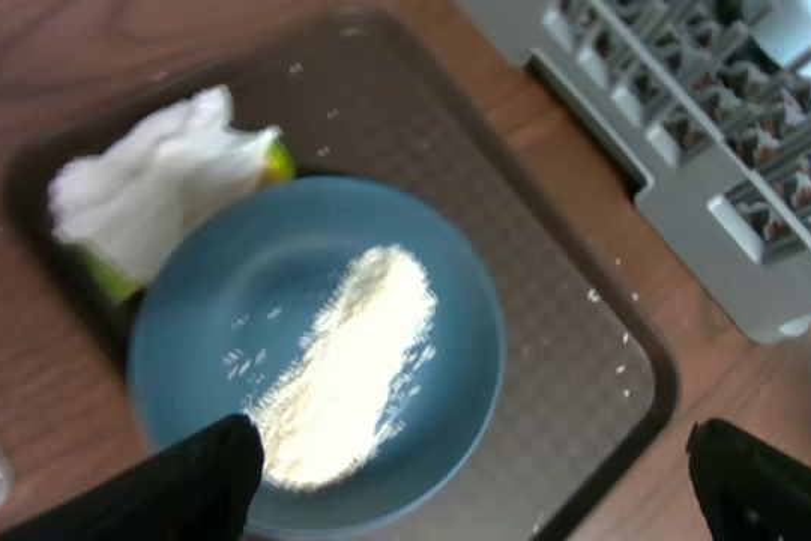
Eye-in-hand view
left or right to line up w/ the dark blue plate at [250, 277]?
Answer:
left
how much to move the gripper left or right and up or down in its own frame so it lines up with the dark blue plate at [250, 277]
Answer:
left 14.5 cm, down 6.9 cm
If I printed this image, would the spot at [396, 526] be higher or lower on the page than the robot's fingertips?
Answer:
lower
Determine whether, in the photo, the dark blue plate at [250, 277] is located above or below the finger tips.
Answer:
above
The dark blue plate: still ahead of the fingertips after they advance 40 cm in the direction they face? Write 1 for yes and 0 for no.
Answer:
0
